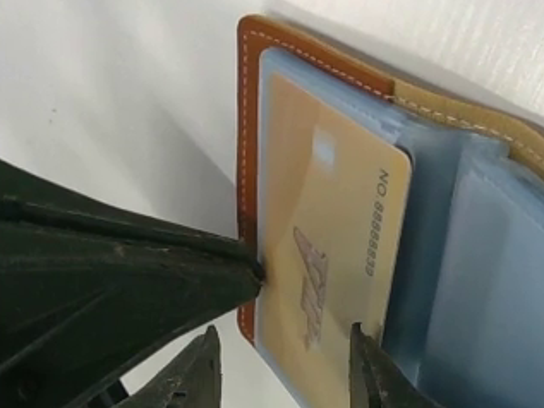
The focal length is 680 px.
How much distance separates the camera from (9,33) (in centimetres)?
39.6

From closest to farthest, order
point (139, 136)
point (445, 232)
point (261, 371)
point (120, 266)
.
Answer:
point (445, 232)
point (120, 266)
point (261, 371)
point (139, 136)

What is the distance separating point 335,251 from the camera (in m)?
0.151

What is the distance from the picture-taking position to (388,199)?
129 mm

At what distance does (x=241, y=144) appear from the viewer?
19.0cm

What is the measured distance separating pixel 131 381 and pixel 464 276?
26.5 cm

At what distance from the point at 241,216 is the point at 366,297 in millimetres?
67

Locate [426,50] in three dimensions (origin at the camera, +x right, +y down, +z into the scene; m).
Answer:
(0.031, -0.031, 0.138)

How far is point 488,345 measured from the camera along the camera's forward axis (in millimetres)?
115

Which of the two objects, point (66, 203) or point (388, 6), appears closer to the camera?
point (388, 6)

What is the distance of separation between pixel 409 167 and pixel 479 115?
0.060 feet

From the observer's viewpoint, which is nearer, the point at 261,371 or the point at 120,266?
the point at 120,266

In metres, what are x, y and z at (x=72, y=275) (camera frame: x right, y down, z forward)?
(-0.050, 0.018, 0.172)

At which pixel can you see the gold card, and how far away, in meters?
[333,240], 0.151 meters

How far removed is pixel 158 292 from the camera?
0.584 ft

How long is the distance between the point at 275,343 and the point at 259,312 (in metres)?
0.011

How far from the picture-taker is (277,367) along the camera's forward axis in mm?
195

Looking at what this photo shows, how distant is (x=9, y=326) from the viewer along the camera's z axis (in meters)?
0.180
